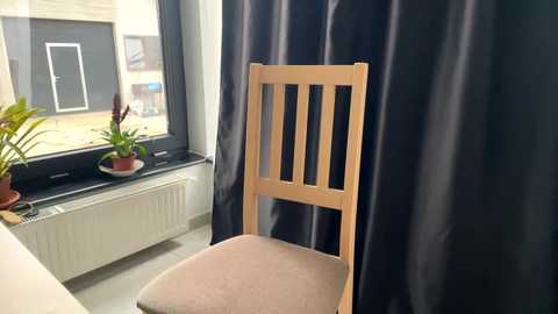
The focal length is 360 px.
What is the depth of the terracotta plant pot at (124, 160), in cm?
173.1
